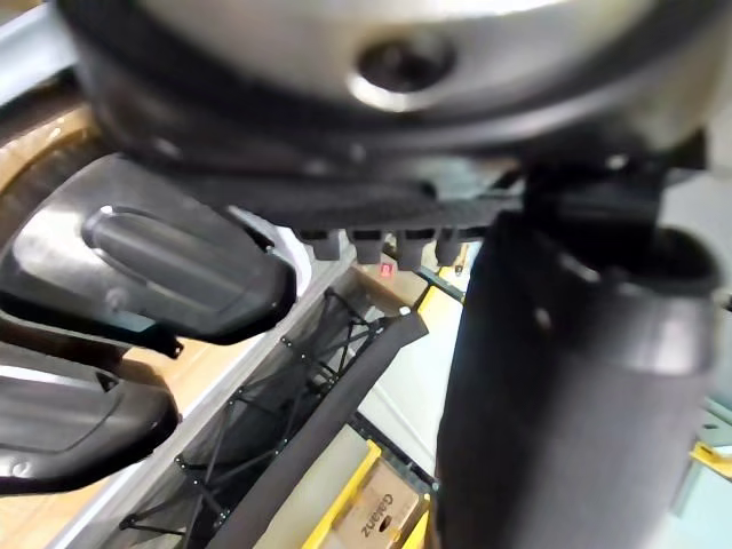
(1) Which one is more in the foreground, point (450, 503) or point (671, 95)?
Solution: point (671, 95)
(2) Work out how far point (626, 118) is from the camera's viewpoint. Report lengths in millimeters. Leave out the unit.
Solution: 44
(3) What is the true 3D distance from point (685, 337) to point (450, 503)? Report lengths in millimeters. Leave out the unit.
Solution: 52
